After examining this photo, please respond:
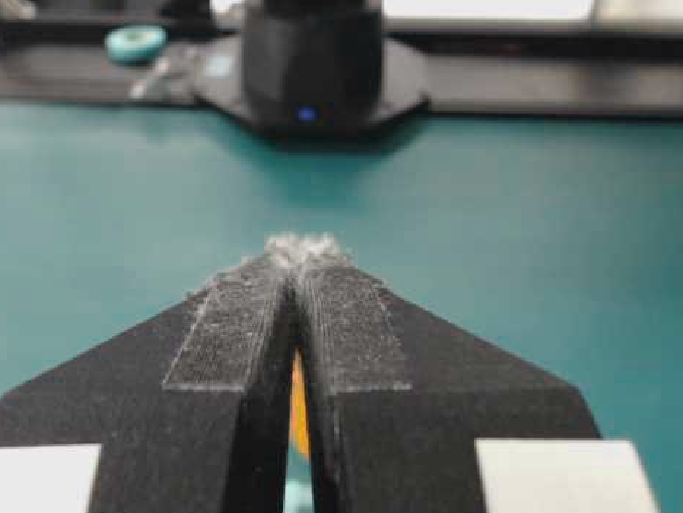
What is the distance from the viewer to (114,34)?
2.808 ft

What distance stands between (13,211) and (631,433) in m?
0.433

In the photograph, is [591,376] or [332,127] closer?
[591,376]

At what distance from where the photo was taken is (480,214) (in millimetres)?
690

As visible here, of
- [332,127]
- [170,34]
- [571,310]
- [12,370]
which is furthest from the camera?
[170,34]

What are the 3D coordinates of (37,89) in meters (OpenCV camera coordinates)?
(-0.259, -0.141, 0.794)

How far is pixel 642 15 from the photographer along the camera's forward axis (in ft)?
3.419

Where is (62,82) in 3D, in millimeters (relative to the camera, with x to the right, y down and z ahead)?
(-241, -150, 806)

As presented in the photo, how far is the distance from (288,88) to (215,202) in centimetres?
11.7

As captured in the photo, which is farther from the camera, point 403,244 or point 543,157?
point 543,157

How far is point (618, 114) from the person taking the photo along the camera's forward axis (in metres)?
0.793

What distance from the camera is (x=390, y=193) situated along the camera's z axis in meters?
0.703

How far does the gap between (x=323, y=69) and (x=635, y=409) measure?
34.0 cm

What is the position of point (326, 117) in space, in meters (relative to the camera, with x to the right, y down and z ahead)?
(-0.012, -0.108, 0.735)

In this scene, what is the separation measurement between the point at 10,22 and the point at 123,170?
0.270m

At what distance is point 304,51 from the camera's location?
0.711 m

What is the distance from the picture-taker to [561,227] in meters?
0.685

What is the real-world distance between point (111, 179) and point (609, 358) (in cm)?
37.2

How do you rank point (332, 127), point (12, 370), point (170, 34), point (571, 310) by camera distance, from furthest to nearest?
1. point (170, 34)
2. point (332, 127)
3. point (571, 310)
4. point (12, 370)

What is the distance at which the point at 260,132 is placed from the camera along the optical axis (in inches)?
29.56

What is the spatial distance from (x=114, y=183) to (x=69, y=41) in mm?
252

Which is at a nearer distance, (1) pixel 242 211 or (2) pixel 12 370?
(2) pixel 12 370

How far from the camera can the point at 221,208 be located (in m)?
0.678
